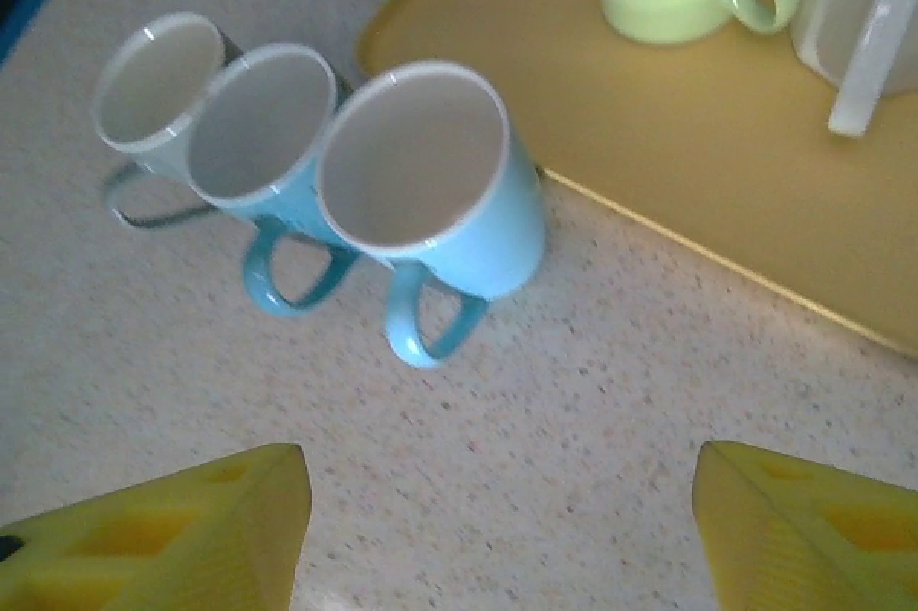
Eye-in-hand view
Quick one: tapping the light blue mug at [436, 176] to move it farther from the pale grey mug at [153, 84]. left or right side, as seen in the image?
left
If one arm comes in from the left edge of the photo and another from the right, which arm is farther from the pale grey mug at [153, 84], right or left?
right
To push the teal mug at [263, 122] off the nearer of the photo's left and right edges, which side of it do I poke, right or left?
right
A lid slides in horizontally and hides the light blue mug at [436, 176] only after hiding the teal mug at [263, 122]. From which side of the image does it enter: right or left?
left
If the photo were rotated 90 degrees clockwise, which would be further left: the pale grey mug at [153, 84] or the light blue mug at [436, 176]?
the light blue mug
